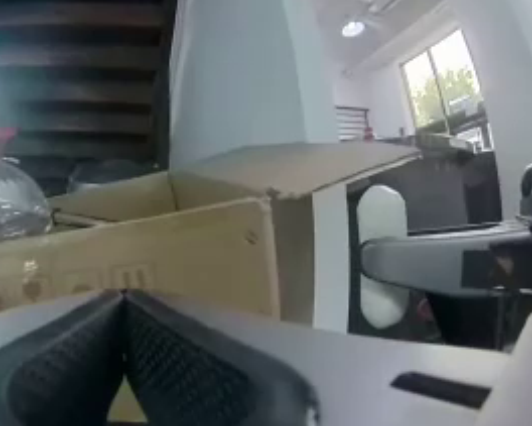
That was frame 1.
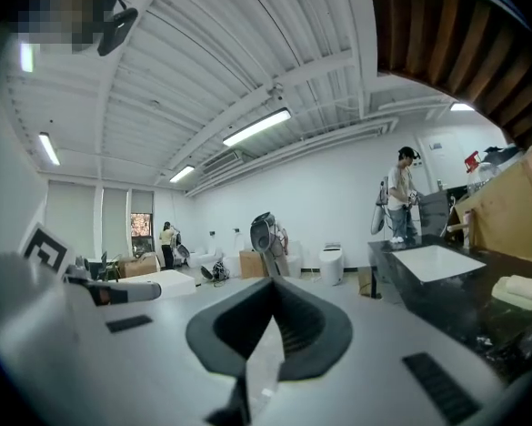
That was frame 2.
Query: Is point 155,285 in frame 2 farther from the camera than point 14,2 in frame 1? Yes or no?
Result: no
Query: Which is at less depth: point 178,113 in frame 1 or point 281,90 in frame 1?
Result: point 281,90 in frame 1
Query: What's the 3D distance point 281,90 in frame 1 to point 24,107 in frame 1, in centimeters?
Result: 200
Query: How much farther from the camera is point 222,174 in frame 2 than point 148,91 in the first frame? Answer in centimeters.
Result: 163
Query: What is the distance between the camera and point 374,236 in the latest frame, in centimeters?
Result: 207
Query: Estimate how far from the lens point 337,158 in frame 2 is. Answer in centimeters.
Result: 247
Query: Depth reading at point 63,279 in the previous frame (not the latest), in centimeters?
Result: 30
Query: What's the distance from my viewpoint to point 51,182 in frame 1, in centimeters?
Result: 216
